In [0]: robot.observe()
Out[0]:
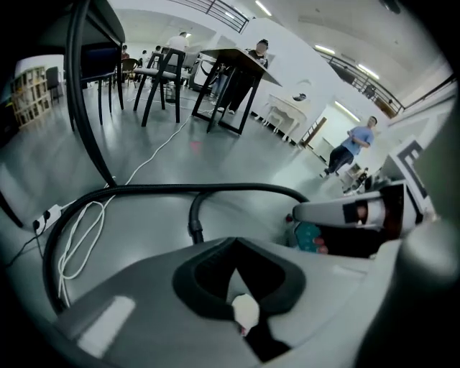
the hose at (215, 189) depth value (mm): 519
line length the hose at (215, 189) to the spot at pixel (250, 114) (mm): 3274
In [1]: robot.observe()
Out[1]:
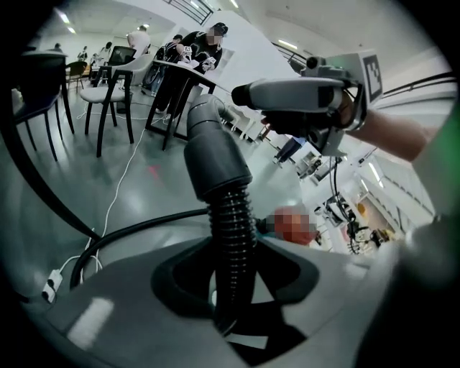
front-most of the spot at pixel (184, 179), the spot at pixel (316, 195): spot at pixel (184, 179)
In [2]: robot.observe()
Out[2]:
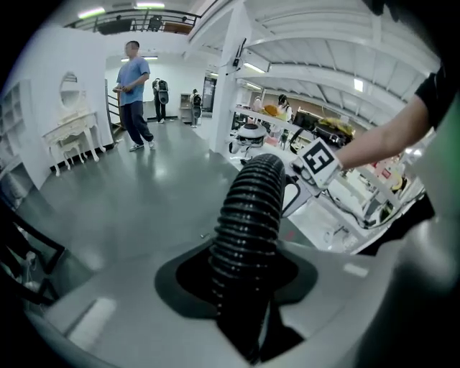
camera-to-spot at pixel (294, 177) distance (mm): 249
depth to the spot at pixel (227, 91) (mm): 1158
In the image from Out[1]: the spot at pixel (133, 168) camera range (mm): 662
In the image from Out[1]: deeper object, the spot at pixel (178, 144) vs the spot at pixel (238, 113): spot at pixel (238, 113)
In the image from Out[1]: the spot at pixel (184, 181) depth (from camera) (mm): 868
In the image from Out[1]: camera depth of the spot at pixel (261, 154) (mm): 2610
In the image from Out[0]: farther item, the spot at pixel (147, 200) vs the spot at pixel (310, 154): spot at pixel (310, 154)
